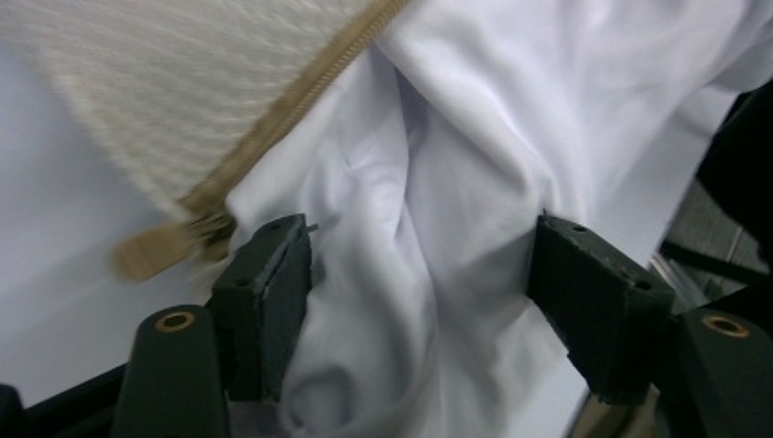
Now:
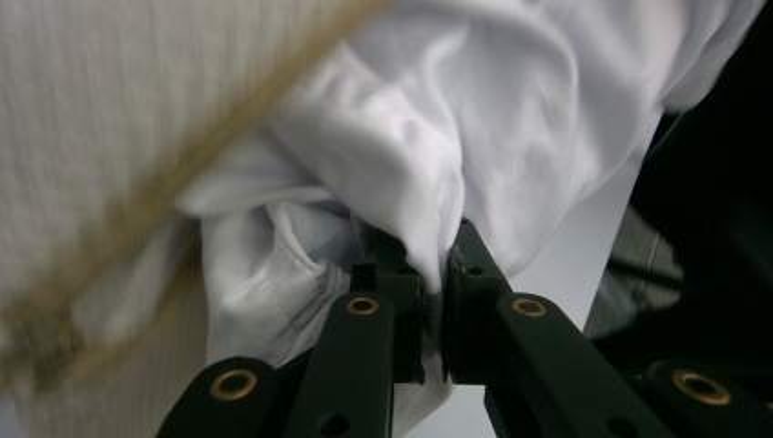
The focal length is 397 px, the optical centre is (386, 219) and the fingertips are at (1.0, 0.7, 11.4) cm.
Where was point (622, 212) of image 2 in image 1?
[685, 186]
